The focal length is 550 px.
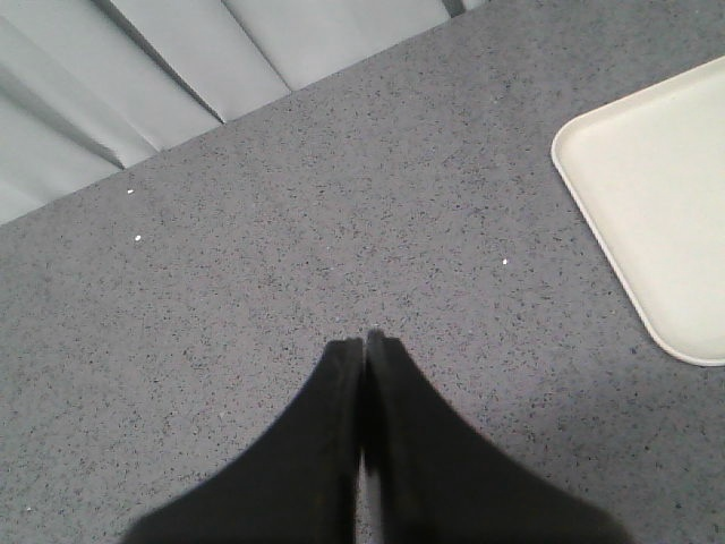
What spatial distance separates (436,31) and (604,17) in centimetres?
16.4

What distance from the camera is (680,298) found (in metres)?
0.368

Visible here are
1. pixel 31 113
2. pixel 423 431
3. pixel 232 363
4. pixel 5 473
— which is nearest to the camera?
pixel 423 431

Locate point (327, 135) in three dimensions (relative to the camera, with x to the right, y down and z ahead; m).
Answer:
(-0.037, -0.115, 0.573)

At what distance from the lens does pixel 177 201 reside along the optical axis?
0.609m

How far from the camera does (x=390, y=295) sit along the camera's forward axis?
45.2 cm

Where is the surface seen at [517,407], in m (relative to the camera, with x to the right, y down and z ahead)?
(0.103, 0.107, 0.373)

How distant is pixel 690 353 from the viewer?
1.144 ft

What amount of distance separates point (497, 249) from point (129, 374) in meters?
0.347

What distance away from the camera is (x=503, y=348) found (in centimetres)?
39.6

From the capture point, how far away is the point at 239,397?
45.6 cm

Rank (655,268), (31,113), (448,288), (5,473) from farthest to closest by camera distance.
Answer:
(31,113) > (5,473) > (448,288) > (655,268)

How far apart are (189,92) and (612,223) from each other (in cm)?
44.4

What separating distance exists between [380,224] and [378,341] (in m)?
0.378

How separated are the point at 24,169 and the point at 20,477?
0.343 meters

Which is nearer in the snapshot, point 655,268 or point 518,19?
point 655,268

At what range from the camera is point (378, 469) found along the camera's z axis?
92 millimetres

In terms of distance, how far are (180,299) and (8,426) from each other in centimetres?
20.4

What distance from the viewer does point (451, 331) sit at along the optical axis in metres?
0.417

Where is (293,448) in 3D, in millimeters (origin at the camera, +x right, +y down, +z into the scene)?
(-9, 27, 75)

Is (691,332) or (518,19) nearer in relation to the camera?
(691,332)

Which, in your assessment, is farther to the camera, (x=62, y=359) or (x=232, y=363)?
(x=62, y=359)

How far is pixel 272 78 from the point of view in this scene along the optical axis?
2.007 feet
